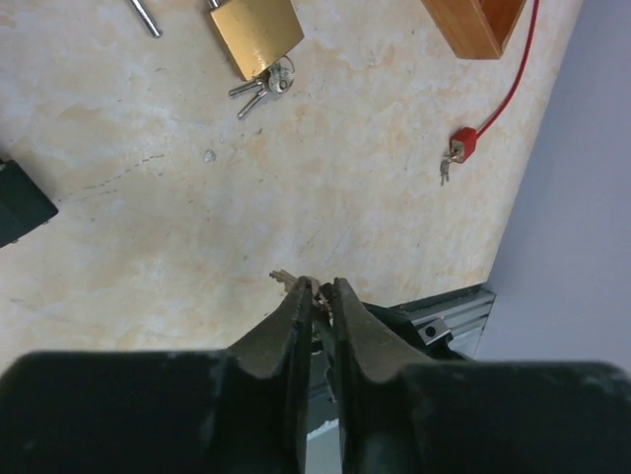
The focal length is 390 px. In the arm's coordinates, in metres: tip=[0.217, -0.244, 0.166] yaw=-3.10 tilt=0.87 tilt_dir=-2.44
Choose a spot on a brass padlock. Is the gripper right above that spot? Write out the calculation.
Brass padlock: pixel (257, 32)
Going straight down, the gripper lands at: (167, 204)
Gap right in the picture ≈ 0.064 m
Gap up in the picture ≈ 0.104 m
Picture right, in the arm's axes = (cos(yaw), sin(yaw)) = (cos(-3.10), sin(-3.10)) = (-0.999, -0.042)
Picture up, in the arm's axes = (-sin(yaw), cos(yaw)) = (0.042, -0.999)
Move = gap right · picture right + gap up · picture up = 0.064 · (-0.999, -0.042) + 0.104 · (0.042, -0.999) = (-0.060, -0.107) m
Target = tip + move = (0.217, -0.244) + (-0.060, -0.107) = (0.157, -0.351) m
Distance to move = √((-0.060)² + (-0.107)²) = 0.123 m
Lined up (within 0.02 m)? 0.123 ≥ 0.02, so no
